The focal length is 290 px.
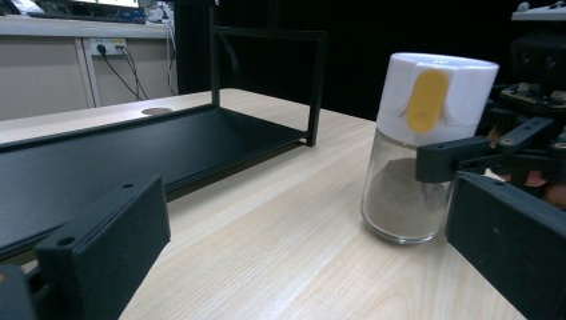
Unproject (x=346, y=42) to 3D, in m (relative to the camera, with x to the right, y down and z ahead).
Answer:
(0.247, -0.459, 1.121)

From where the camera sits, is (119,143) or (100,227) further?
(119,143)

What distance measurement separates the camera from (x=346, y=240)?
0.213m

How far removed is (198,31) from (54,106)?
0.830m

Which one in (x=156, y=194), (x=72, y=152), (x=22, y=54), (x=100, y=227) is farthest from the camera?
(x=22, y=54)

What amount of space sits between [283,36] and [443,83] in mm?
257

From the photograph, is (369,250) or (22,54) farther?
(22,54)

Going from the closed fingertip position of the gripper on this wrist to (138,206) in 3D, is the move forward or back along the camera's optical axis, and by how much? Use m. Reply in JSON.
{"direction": "back", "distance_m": 0.038}

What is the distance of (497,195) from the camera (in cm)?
7.3

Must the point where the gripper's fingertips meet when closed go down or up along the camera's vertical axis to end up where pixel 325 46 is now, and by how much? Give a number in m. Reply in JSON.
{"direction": "up", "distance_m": 0.138}

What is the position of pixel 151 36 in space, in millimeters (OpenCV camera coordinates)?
(-749, -710, 1652)

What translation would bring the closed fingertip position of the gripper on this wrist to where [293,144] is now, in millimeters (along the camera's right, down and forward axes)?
(4, -28, 274)

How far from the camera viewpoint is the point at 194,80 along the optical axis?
4.397ft

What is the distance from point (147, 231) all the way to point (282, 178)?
8.68 inches

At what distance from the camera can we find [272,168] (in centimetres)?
31.5

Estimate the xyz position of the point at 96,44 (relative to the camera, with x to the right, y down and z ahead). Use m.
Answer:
(-0.946, -0.591, 1.467)

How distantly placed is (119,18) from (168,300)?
2155 millimetres

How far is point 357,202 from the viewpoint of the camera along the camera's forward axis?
10.41 inches

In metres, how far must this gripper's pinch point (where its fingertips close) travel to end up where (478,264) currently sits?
0.060

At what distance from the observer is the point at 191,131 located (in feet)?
1.267

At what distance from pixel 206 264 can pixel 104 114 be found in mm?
398

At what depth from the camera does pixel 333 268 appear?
186 mm

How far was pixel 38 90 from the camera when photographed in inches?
53.30

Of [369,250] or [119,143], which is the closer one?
[369,250]

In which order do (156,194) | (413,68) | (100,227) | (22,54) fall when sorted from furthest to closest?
(22,54), (413,68), (156,194), (100,227)

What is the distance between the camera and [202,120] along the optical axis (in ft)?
1.423

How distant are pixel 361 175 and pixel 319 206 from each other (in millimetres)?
85
